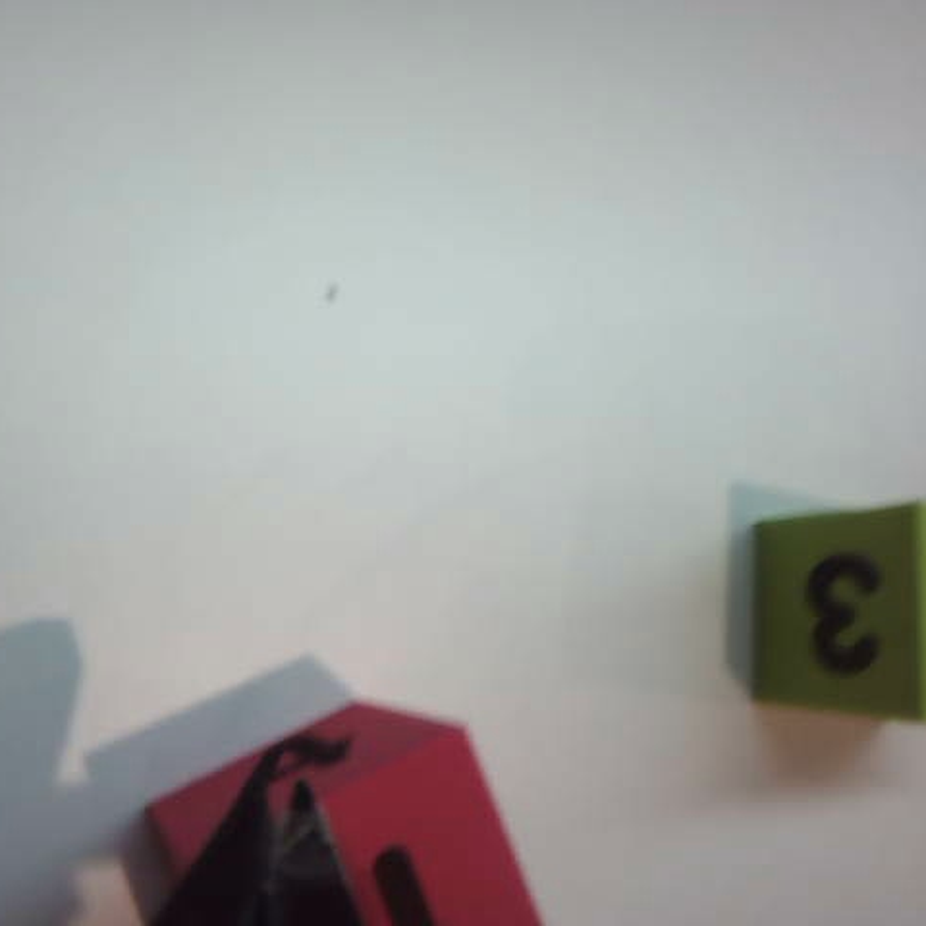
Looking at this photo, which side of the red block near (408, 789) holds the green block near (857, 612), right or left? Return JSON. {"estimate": "right"}
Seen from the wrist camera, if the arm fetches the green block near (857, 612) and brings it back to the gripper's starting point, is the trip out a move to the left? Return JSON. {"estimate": "no"}
